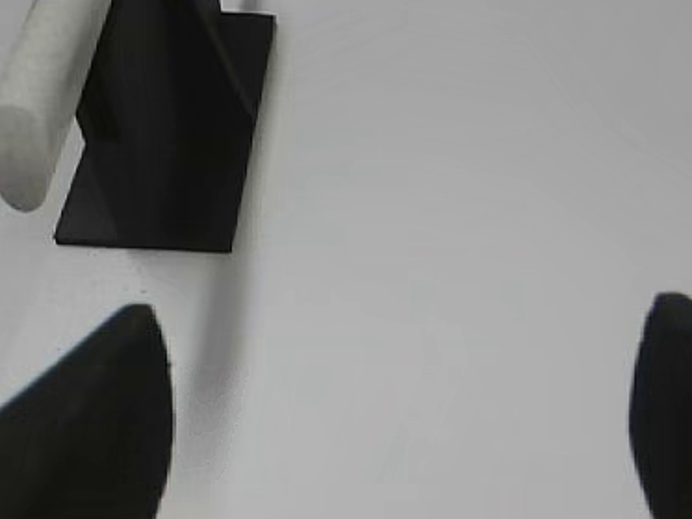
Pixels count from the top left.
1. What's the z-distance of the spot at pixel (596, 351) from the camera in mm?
388mm
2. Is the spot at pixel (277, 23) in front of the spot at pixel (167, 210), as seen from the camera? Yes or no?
No
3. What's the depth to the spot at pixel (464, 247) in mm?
418mm
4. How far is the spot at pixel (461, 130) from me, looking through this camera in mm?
457mm
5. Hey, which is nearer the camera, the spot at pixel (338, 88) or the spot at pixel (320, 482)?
The spot at pixel (320, 482)
